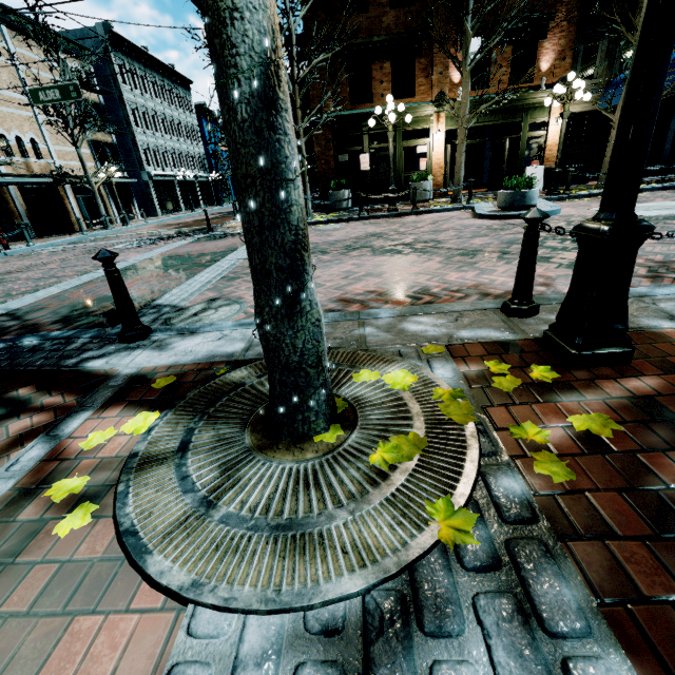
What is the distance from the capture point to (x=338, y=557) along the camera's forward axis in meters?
1.21

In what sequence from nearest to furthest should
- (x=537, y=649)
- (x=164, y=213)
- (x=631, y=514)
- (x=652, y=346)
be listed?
(x=537, y=649)
(x=631, y=514)
(x=652, y=346)
(x=164, y=213)

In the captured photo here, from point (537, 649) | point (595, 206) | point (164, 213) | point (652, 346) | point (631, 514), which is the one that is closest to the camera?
point (537, 649)

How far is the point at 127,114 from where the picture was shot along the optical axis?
1087 inches

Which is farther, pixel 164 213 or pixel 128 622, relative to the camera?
pixel 164 213

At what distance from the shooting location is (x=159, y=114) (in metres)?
32.4

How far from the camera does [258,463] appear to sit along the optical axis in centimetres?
166

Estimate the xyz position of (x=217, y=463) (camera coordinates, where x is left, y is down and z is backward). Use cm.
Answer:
(60, 63, -169)

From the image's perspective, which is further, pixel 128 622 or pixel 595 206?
pixel 595 206

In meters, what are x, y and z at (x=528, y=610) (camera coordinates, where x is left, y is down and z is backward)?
(-0.58, 0.82, -1.02)

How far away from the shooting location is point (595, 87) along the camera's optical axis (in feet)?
47.7

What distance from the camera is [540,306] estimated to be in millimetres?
3125

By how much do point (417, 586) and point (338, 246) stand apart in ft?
24.5

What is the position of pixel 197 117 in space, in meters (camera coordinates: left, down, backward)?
(16.83, -26.49, -40.66)

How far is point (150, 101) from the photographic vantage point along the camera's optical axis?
3088 cm

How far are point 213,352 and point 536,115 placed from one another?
18.3m

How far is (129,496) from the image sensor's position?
5.10ft

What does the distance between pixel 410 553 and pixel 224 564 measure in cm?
67

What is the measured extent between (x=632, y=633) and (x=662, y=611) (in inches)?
5.3

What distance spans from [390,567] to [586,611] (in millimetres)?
579

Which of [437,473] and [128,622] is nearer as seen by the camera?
[128,622]

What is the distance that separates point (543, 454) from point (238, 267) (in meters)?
6.38

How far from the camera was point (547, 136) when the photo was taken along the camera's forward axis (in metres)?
14.9
